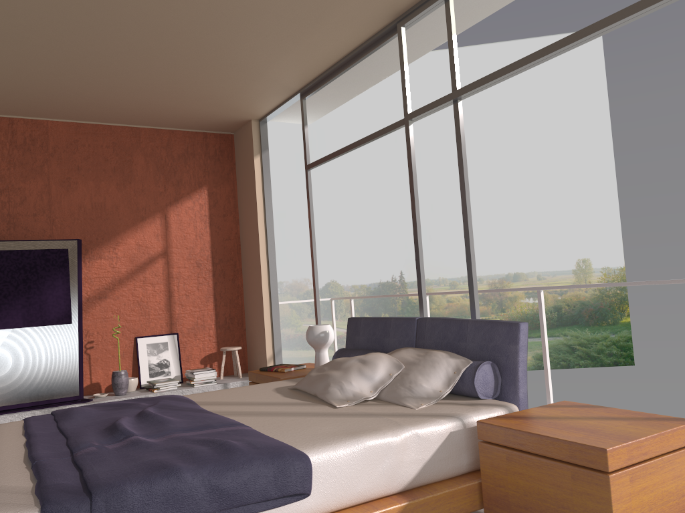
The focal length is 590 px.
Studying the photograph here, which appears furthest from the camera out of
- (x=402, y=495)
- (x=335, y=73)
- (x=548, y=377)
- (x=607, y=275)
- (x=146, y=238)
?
(x=607, y=275)

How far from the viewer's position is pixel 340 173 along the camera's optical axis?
2380 cm

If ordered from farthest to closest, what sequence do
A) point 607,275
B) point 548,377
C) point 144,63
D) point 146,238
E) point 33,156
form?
point 607,275
point 146,238
point 33,156
point 144,63
point 548,377

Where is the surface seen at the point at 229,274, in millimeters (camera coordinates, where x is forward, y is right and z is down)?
(6999, -1338, 217)

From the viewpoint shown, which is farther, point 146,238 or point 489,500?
point 146,238

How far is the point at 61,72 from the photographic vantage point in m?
4.99

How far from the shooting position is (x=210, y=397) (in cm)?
359

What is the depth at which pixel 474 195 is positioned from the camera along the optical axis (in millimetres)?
22914

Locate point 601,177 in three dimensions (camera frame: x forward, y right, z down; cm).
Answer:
(2221, 968, -297)

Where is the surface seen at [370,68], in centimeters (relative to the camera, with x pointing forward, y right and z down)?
(540, 25, -172)

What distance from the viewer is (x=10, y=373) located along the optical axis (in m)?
5.39

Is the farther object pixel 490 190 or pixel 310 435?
pixel 490 190

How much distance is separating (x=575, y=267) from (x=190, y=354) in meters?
18.7

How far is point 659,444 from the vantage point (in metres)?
2.14

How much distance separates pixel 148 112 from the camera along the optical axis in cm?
619

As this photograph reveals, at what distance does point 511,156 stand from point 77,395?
65.7ft

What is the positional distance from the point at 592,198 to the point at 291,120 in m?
18.3

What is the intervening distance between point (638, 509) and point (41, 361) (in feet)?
17.0

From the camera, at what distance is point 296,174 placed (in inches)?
948

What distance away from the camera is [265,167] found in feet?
21.9

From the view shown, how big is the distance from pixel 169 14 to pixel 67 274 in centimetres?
287

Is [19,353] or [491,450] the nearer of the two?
[491,450]

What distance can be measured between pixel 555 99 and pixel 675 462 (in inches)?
889
